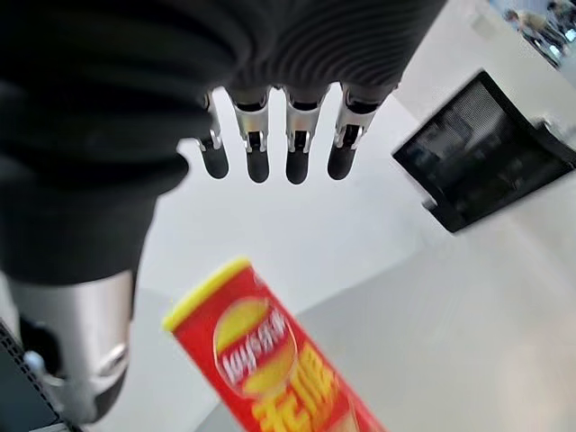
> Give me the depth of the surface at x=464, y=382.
Around 62.0 cm.
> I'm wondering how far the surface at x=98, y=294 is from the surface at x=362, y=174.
Around 84.5 cm.
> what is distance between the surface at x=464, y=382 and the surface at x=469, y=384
Around 1.0 cm.
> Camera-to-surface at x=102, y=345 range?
Around 6.7 cm.
